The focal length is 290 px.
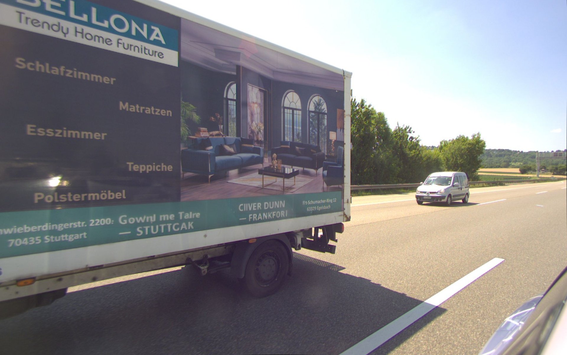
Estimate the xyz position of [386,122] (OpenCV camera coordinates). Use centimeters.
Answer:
(1176, -545, 3229)

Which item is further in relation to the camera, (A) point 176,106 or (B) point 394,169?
(B) point 394,169

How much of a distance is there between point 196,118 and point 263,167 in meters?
0.94

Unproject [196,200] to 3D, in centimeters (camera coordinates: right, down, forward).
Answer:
(-81, 25, 287)

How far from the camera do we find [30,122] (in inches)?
86.0

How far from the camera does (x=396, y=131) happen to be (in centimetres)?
3350

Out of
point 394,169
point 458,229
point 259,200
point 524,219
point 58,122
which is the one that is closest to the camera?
point 58,122

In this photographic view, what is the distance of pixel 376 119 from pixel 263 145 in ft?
100

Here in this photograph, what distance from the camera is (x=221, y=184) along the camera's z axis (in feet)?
10.1

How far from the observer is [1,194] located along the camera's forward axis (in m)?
2.08

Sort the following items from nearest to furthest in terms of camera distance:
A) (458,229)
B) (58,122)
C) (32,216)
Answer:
(32,216), (58,122), (458,229)

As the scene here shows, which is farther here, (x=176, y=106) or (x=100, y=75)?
(x=176, y=106)

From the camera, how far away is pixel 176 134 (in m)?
2.76

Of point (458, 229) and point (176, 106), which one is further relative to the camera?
point (458, 229)

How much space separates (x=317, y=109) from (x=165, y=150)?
2171 mm

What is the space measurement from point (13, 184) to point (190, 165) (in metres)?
1.30

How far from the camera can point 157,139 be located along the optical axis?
8.59 feet

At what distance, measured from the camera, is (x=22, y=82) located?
222cm

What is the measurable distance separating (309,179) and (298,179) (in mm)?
204

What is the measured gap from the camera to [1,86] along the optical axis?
2.15 m

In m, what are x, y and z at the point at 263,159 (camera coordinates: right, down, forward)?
(-0.19, -0.16, 3.42)

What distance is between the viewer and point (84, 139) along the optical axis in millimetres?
2267

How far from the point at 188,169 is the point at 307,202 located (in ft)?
5.53
